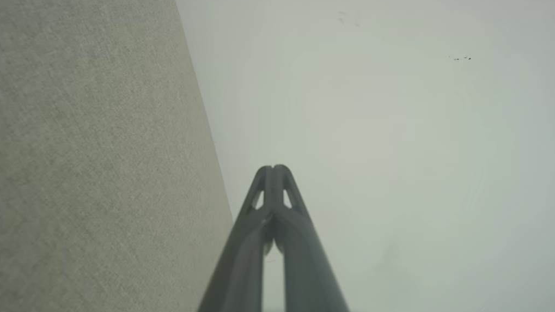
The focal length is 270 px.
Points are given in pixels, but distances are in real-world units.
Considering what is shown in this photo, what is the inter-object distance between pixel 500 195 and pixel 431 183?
227mm

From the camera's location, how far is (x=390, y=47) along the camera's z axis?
544 millimetres

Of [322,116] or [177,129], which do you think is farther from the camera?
[322,116]

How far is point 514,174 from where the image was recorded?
71.8 centimetres

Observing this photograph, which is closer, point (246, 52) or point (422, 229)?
point (246, 52)

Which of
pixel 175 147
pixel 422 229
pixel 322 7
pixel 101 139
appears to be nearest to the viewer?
pixel 101 139

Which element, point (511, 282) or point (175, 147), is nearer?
point (175, 147)

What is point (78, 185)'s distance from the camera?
169mm

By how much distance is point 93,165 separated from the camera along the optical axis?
183 mm

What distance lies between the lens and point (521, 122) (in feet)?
2.051

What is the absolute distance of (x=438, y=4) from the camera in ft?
1.616

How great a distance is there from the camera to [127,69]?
225 mm

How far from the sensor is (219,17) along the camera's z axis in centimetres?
52.1

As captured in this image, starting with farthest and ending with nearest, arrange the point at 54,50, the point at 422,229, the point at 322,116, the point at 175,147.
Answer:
the point at 422,229
the point at 322,116
the point at 175,147
the point at 54,50

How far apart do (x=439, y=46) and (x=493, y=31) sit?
0.354ft

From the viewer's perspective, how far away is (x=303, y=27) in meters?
0.528

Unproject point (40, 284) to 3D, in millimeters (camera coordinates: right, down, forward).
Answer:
(-130, 70, 142)

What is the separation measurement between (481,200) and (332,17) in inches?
27.46

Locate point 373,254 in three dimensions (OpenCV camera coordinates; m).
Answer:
(0.339, 0.349, 0.943)

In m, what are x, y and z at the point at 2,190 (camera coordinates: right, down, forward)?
(-0.133, 0.017, 0.126)

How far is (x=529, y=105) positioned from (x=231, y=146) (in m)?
0.728

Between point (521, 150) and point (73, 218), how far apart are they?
36.19 inches

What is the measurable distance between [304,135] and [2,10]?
1.913 feet
